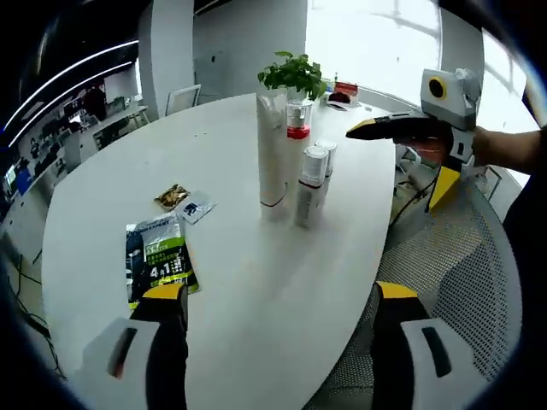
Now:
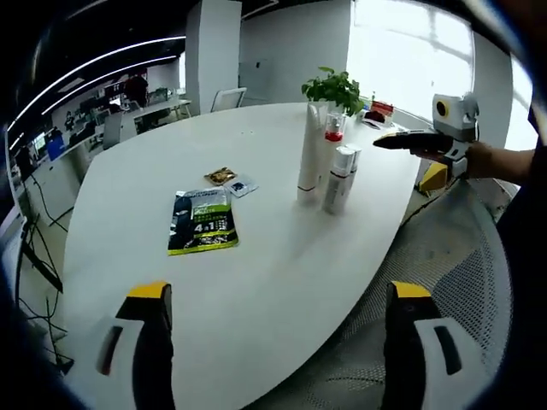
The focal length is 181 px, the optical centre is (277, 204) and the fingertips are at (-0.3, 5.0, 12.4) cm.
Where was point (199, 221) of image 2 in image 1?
[153, 263]
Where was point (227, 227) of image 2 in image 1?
[184, 268]
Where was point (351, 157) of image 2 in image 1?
[325, 159]
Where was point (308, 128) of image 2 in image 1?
[262, 125]
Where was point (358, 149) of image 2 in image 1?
[332, 145]
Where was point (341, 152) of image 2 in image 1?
[311, 155]
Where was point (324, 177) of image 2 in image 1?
[291, 183]
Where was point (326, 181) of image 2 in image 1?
[294, 188]
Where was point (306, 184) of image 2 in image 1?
[270, 199]
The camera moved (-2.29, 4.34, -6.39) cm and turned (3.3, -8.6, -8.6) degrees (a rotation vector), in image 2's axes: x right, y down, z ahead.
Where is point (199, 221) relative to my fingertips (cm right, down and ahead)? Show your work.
In image 1: (153, 263)
Lens distortion: too large to triangulate
Depth: about 29.3 cm
Right of the camera: about -13.5 cm
Down from the camera: about 2.9 cm
From the fingertips = (right, down, depth) - fingertips = (-13.5, 2.9, 29.3) - (-0.3, 5.0, 12.4) = (-13.2, -2.1, 16.9) cm
Is that point where the fingertips would close? no
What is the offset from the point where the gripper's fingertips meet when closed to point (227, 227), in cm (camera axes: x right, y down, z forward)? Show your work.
In image 1: (184, 268)
Lens distortion: too large to triangulate
Depth: about 28.8 cm
Right of the camera: about -8.2 cm
Down from the camera: about 3.8 cm
From the fingertips = (right, down, depth) - fingertips = (-8.2, 3.8, 28.8) - (-0.3, 5.0, 12.4) = (-7.9, -1.2, 16.4) cm
Is that point where the fingertips would close? no
